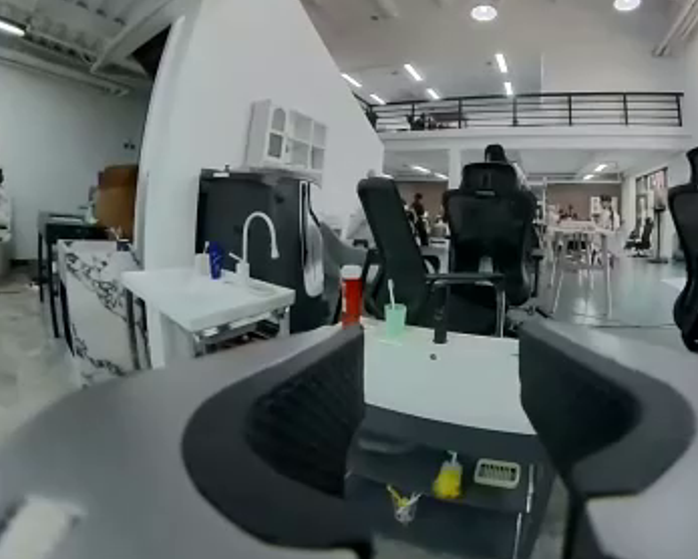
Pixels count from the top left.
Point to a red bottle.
(353, 296)
